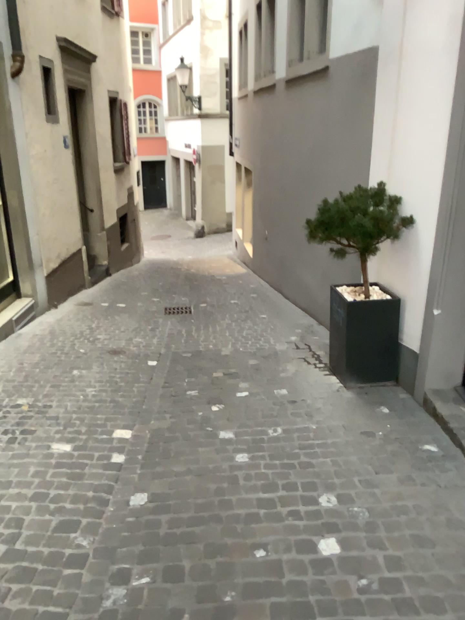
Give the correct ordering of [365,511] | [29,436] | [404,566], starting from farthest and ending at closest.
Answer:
[29,436]
[365,511]
[404,566]

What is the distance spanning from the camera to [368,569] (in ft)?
6.72

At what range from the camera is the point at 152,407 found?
12.2 feet

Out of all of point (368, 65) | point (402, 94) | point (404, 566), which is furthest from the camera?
point (368, 65)

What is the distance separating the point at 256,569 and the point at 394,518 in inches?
28.0

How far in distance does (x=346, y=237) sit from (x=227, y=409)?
4.99 ft

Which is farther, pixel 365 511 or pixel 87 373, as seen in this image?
pixel 87 373

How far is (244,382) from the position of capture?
13.7 ft

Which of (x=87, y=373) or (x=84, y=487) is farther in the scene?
(x=87, y=373)

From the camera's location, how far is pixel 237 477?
2752 mm

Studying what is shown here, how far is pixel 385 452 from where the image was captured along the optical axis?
115 inches

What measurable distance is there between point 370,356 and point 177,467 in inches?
71.4

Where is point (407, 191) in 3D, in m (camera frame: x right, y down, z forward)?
(1.26, -0.85, 3.71)

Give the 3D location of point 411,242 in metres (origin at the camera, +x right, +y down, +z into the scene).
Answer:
(1.26, -0.46, 3.61)

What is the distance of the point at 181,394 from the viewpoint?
12.9ft

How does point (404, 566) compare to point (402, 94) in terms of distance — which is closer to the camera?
point (404, 566)

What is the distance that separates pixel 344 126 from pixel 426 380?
2642 millimetres

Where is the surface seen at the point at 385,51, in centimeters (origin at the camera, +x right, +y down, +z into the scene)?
(117, -199, 395)

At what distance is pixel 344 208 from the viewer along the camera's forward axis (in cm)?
381

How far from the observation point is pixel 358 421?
3359 mm

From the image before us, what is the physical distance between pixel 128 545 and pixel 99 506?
340 mm

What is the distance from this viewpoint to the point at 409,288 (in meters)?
3.67

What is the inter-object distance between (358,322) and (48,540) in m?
2.53
